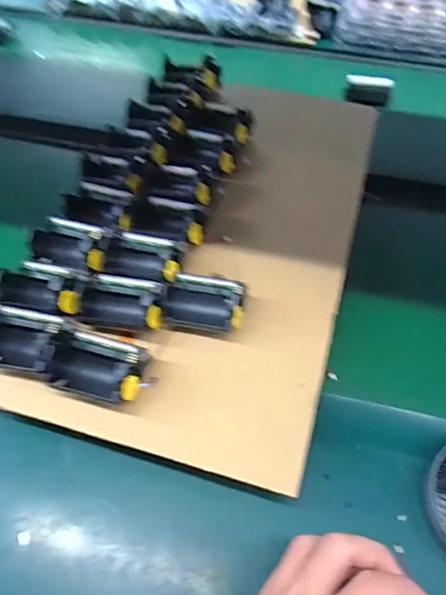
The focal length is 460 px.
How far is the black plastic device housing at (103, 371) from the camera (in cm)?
37.8
